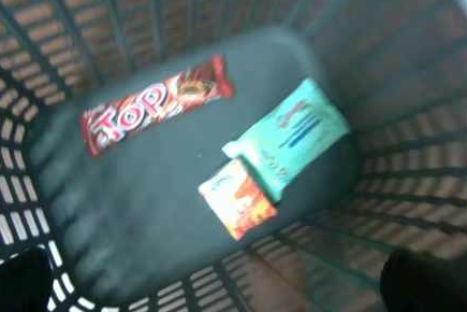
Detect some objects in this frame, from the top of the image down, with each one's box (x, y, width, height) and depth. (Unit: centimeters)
1. red candy bar: [81, 55, 153, 101]; 38.2 cm
2. teal snack packet: [222, 77, 128, 125]; 39.8 cm
3. small orange packet: [199, 158, 78, 82]; 37.2 cm

